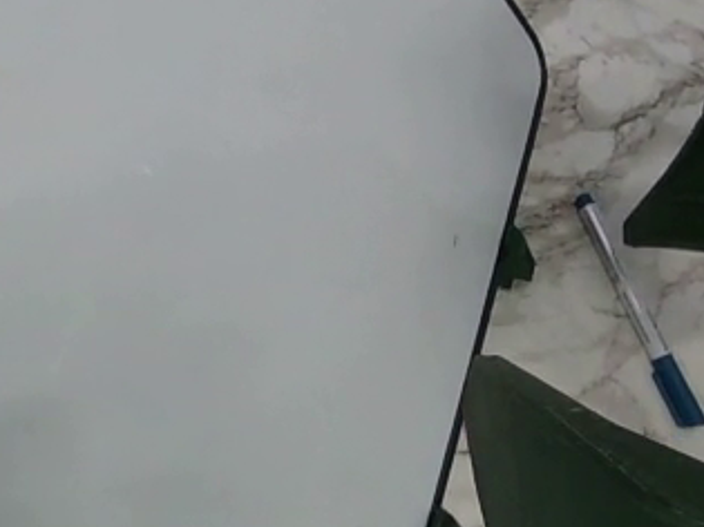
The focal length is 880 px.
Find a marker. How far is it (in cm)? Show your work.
Pixel: (678, 396)
Edge pixels: (577, 201), (693, 425)
Apparent span = sqrt((693 - 577)**2 + (425 - 201)**2) = 252 px
Physical span ~ 13.7 cm
Depth = focal length * physical span / apparent span = 880 * 13.7 / 252 = 47.8 cm
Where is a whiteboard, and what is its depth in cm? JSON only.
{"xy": [166, 135], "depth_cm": 29.5}
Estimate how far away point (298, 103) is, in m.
0.34
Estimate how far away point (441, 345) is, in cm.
39.7
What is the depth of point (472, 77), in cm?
43.9
